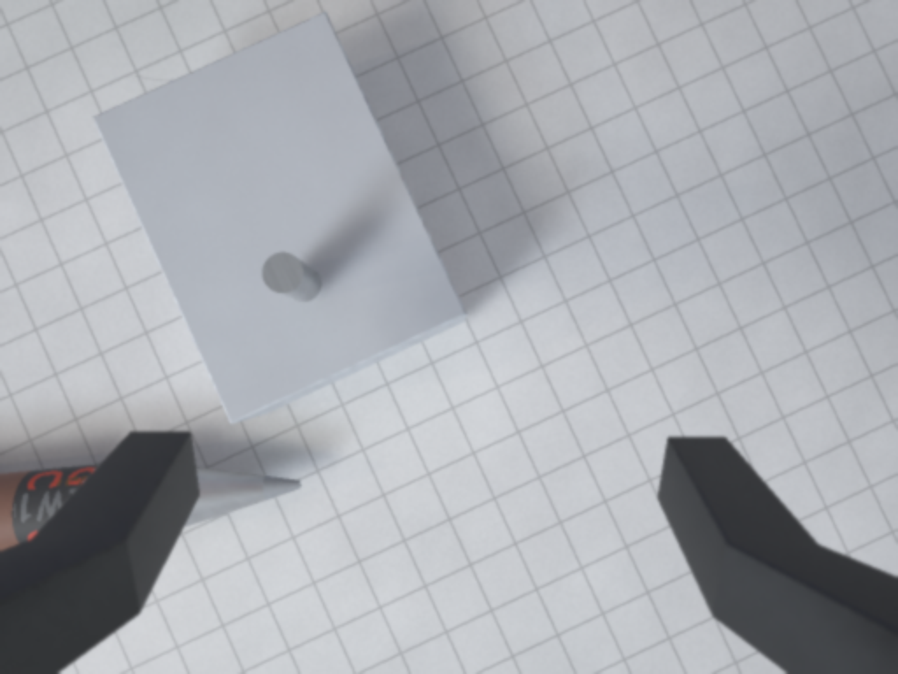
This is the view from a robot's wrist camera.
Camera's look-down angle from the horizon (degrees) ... 88
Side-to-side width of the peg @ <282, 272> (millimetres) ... 7
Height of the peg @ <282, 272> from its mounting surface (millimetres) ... 18
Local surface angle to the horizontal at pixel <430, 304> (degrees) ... 0
